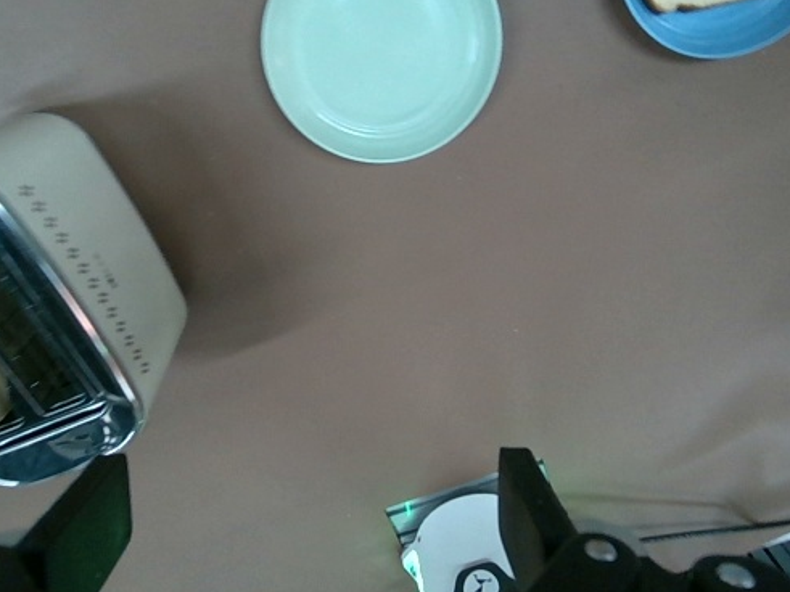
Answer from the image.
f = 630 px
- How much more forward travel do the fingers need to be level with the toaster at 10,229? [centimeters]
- It's 23.8 centimeters.
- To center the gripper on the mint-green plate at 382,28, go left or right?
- Right.
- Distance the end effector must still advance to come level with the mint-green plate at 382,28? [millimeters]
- Looks like 382 millimeters.
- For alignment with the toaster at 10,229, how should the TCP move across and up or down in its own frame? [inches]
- Aligning the claw with the toaster at 10,229 in the tool frame takes 8.4 inches left and 1.6 inches up.
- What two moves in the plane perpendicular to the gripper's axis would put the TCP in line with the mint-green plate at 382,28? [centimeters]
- Move the gripper 3.0 centimeters right and 19.9 centimeters up.
